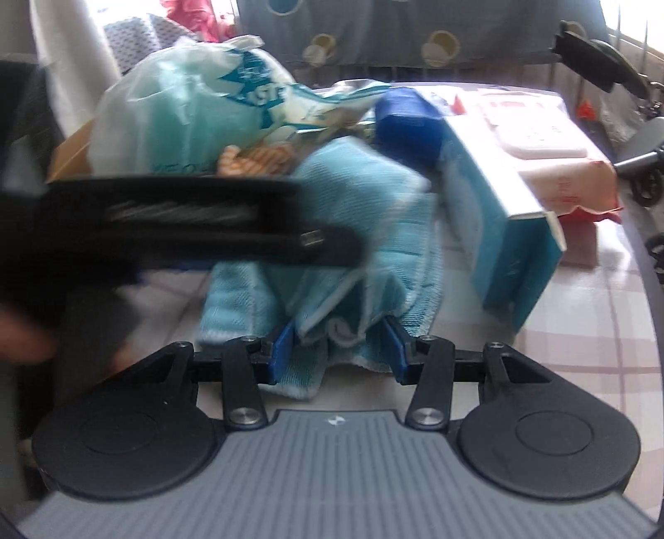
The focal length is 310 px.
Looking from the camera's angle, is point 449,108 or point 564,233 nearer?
point 564,233

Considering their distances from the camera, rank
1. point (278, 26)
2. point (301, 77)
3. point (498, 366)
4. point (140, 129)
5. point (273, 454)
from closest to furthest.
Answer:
point (273, 454) → point (498, 366) → point (140, 129) → point (278, 26) → point (301, 77)

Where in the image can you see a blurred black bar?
(198, 223)

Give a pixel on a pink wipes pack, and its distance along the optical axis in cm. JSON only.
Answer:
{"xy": [539, 137], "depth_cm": 19.4}

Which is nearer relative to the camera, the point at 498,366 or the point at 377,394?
the point at 498,366

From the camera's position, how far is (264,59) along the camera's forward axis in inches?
10.08

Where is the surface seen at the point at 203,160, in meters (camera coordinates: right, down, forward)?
(-0.116, -0.081, 0.245)

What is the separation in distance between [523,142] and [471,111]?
0.07 meters

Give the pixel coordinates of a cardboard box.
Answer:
(70,158)

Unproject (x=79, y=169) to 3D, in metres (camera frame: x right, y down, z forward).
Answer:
(-0.291, -0.094, 0.248)

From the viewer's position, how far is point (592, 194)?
0.17 metres

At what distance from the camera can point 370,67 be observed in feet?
4.43

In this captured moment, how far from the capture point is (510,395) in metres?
0.06

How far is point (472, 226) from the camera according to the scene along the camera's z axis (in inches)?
7.04

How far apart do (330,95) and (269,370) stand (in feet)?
0.84

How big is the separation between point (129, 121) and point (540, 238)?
29.1 centimetres

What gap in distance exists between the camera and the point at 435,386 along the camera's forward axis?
0.222 ft

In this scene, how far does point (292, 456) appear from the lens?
0.04 metres

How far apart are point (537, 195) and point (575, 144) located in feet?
0.22

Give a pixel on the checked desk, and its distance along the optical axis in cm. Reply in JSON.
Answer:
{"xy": [581, 323], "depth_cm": 14.9}

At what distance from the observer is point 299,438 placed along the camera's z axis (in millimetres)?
51
